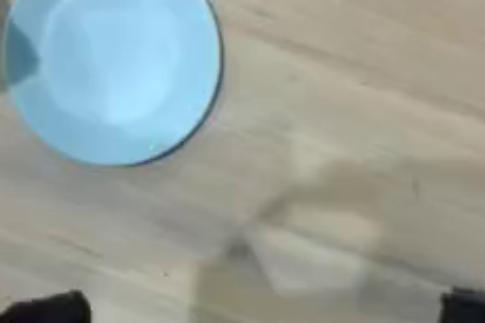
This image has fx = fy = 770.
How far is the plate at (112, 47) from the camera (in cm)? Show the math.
Real size ≈ 11.4 cm
Edge pixels: (5, 52), (220, 52)
Size in the image = 220 - 5 = 215 px
Depth = focal length × real size / size in the image = 770 × 11.4 / 215 = 40.8 cm
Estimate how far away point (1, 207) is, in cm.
42.3
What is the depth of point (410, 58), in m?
0.403
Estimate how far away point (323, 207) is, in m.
0.415
